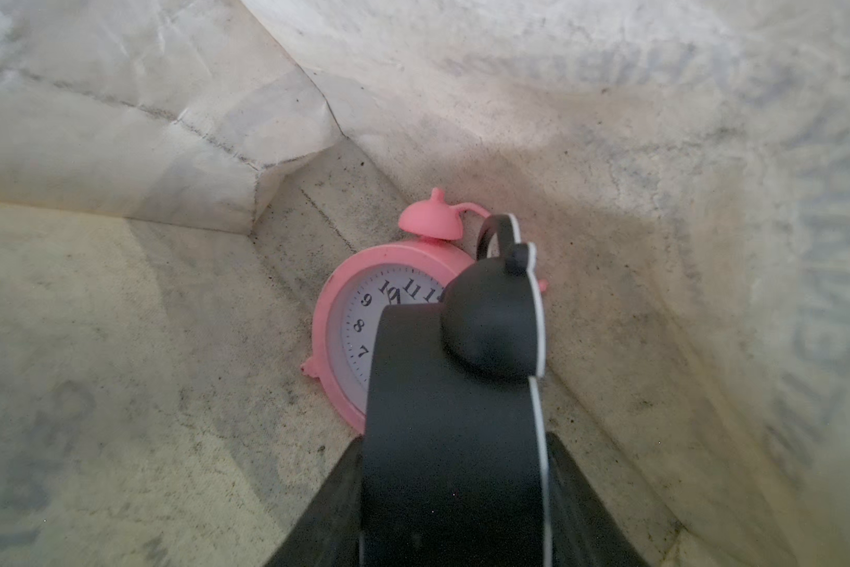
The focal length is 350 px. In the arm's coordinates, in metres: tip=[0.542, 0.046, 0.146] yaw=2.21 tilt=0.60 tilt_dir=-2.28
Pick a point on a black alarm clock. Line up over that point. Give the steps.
Black alarm clock: pixel (450, 402)
Spot straight below the gripper: (454, 452)
Error right in the image ≈ 0.001 m
Error up in the image ≈ 0.017 m
Image right, in the arm's axes = (cos(yaw), sin(yaw)) = (cos(2.21), sin(2.21)) = (-0.597, 0.803)
Image up, in the arm's axes = (-sin(yaw), cos(yaw)) = (-0.803, -0.597)
Move = error right * image right + error up * image up = 0.001 * (-0.597, 0.803) + 0.017 * (-0.803, -0.597) = (-0.014, -0.009) m
Target = tip + move = (0.542, 0.046) + (-0.014, -0.009) = (0.528, 0.037) m
Distance to move = sqrt((-0.014)^2 + (-0.009)^2) = 0.017 m
Already lined up (within 0.02 m)? 0.017 < 0.02, so yes
